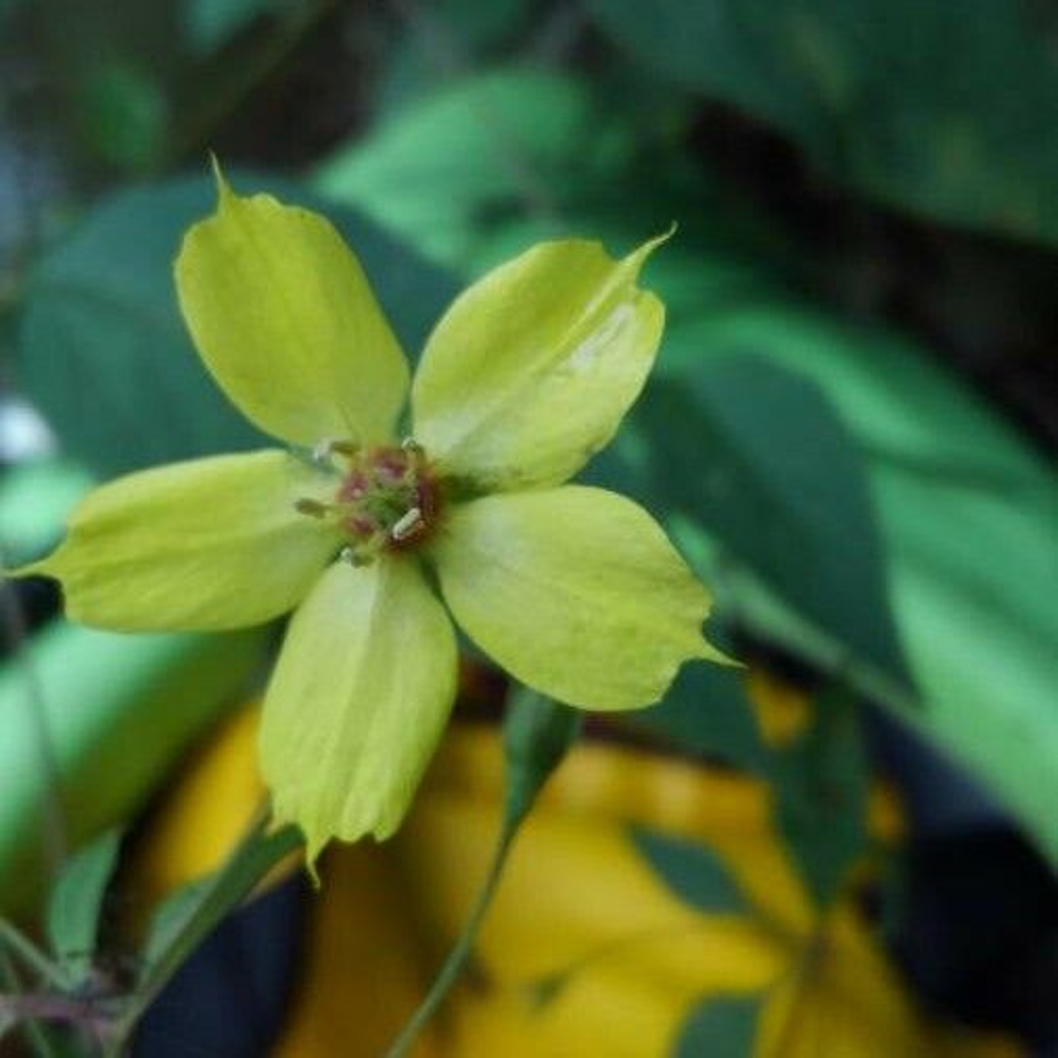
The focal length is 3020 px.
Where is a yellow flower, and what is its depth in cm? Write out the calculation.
Pixel: (398, 507)
Opposite edges: (28, 569), (605, 444)
Span in the image = sqrt((605 - 28)^2 + (569 - 444)^2) = 590 px
Physical span: about 1.6 cm
Distance = focal length * physical span / span in the image = 3020 * 1.6 / 590 = 8.2 cm
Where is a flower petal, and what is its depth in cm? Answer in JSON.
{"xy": [195, 544], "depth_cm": 8.3}
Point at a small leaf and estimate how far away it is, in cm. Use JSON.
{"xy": [82, 900], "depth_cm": 9.0}
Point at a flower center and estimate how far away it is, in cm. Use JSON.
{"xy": [377, 498], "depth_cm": 8.6}
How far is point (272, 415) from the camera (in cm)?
8.4
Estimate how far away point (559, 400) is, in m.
0.08
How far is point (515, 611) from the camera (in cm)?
8.2
